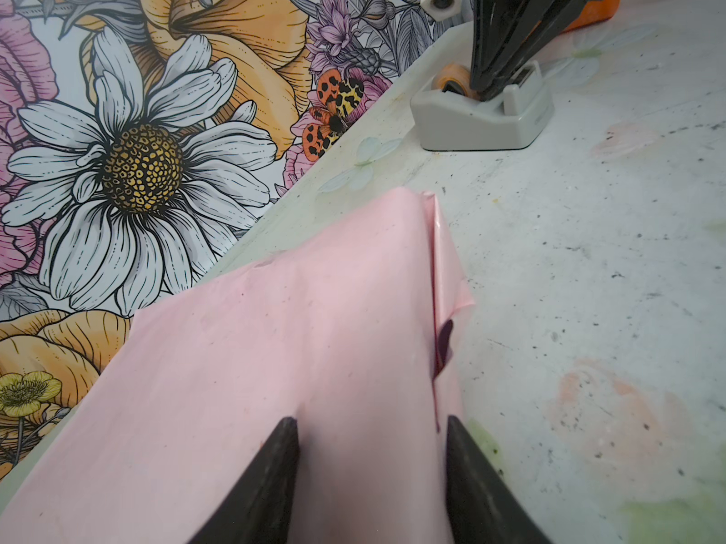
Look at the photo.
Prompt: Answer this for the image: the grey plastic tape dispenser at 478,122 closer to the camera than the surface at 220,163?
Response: Yes.

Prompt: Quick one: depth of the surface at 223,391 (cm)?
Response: The surface at 223,391 appears at a camera distance of 12.7cm.

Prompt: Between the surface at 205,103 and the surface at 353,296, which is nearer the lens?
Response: Of the surface at 353,296 and the surface at 205,103, the lower depth value goes to the surface at 353,296.

